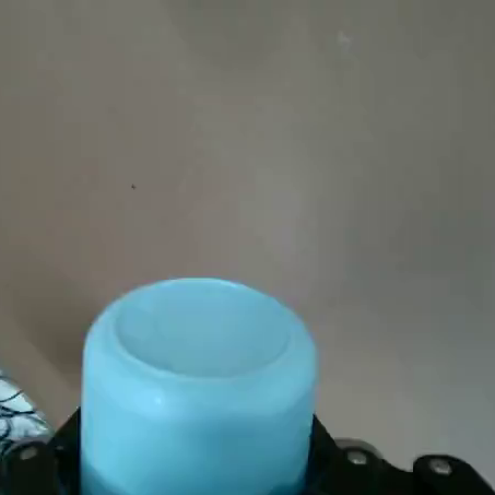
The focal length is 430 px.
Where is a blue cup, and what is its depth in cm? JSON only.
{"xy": [200, 370], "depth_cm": 9.3}
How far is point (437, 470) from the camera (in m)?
0.10
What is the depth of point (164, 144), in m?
0.39
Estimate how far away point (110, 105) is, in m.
0.37
